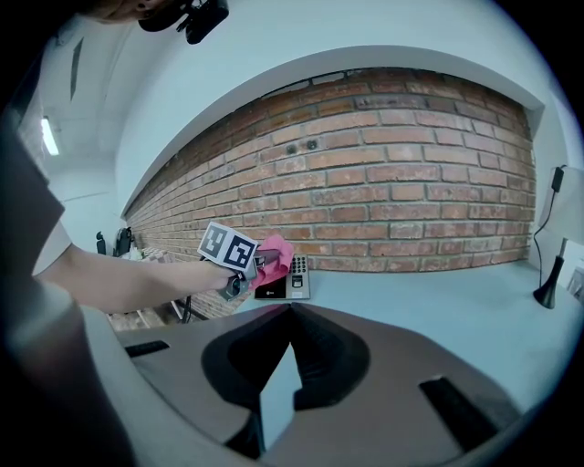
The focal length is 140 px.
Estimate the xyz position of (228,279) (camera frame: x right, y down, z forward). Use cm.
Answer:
(-12.6, 9.6, 25.5)

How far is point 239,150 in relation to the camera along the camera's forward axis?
1.611 feet

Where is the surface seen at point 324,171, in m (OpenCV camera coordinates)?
(0.104, -0.192, 0.406)

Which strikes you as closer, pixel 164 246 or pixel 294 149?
pixel 294 149

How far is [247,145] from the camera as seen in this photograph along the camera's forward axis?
47.2cm

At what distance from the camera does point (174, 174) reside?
0.712 m

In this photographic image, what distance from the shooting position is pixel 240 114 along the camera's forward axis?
44.2 centimetres

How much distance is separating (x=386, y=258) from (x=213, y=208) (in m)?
0.755

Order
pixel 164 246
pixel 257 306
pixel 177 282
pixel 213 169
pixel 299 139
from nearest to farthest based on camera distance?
pixel 177 282 → pixel 257 306 → pixel 299 139 → pixel 213 169 → pixel 164 246

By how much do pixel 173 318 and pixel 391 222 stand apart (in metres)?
2.145

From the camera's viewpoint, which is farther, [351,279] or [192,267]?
[351,279]

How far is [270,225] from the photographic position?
1.728 feet

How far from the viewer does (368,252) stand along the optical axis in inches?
16.12

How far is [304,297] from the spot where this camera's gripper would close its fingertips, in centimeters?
25.8

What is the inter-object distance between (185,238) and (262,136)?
2.688 ft

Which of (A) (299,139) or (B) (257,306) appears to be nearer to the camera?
(B) (257,306)

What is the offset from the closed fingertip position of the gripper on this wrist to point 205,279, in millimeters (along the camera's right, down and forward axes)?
(-139, 28, 100)

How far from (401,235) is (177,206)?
1.202 meters

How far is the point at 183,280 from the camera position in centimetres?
18.1

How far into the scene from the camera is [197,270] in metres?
0.201

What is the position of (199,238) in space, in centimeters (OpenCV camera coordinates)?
(-55.1, 3.9, 73.7)

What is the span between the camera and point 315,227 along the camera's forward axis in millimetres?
461

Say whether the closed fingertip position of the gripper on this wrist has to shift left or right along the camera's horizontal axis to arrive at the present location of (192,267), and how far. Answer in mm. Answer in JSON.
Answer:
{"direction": "left", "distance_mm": 159}

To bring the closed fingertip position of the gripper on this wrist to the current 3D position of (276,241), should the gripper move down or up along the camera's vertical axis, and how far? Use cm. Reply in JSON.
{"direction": "up", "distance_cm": 2.8}

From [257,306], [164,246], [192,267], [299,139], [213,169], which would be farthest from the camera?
[164,246]

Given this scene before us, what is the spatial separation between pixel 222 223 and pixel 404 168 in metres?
0.748

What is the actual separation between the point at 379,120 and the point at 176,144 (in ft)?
2.909
